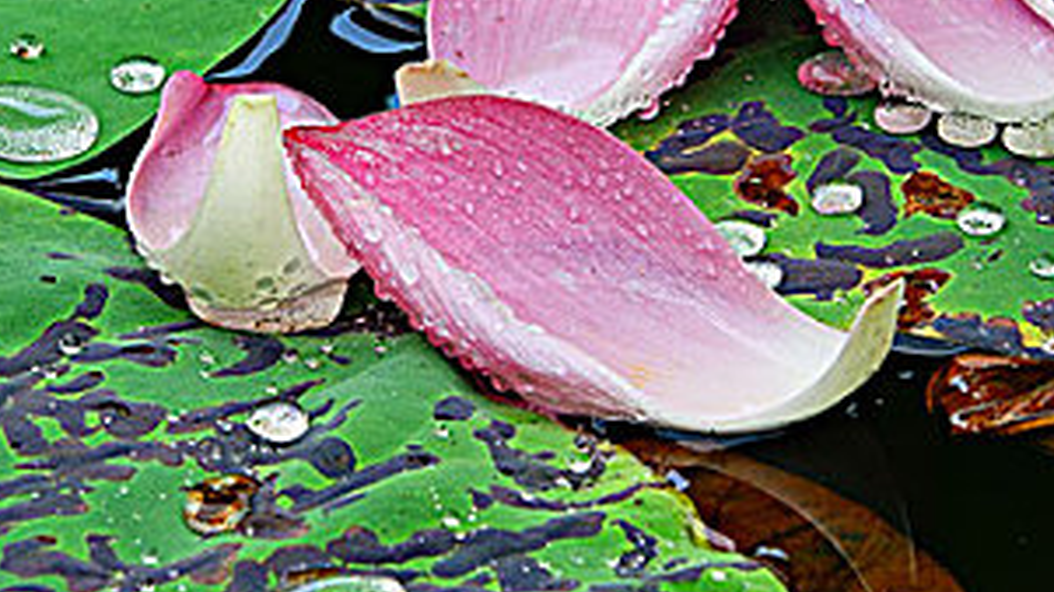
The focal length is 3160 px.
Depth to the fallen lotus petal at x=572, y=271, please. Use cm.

49.1 centimeters.

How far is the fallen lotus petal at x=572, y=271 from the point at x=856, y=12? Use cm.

7.8 centimeters.

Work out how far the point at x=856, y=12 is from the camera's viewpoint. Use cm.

53.4 centimeters.

